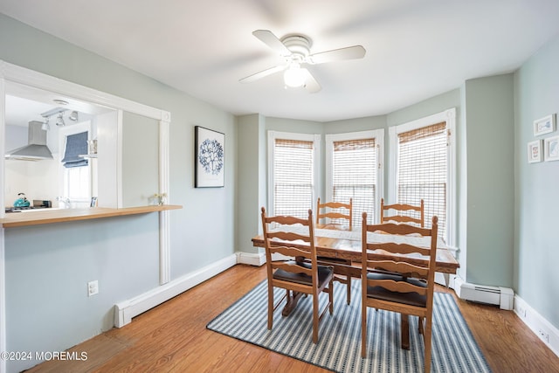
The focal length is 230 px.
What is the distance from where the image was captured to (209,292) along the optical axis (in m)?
2.88

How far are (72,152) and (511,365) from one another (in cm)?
534

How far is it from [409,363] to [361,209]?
2.55 meters

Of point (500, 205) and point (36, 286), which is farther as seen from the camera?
point (500, 205)

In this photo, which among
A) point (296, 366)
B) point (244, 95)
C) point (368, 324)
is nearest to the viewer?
point (296, 366)

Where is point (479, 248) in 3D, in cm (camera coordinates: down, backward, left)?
(68, -256, -220)

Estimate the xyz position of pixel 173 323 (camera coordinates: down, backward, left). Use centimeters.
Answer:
(131, -222, 101)

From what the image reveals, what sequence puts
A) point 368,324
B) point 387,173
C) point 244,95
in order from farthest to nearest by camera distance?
point 387,173
point 244,95
point 368,324

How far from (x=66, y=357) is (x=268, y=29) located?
2898mm

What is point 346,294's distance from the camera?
2781mm

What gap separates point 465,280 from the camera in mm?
2629

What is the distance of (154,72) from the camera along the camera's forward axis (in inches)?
94.4

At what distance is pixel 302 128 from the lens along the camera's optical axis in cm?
420

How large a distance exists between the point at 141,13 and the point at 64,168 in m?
3.37

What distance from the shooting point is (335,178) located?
4215 millimetres

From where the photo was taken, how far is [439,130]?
3051 mm

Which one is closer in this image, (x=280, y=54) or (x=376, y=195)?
(x=280, y=54)

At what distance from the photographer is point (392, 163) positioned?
12.2 ft

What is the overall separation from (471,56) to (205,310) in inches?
139

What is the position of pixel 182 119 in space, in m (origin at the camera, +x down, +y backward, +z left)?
(-0.85, -2.93, 1.22)

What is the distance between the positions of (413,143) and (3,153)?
4285 millimetres

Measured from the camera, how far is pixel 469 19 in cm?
161
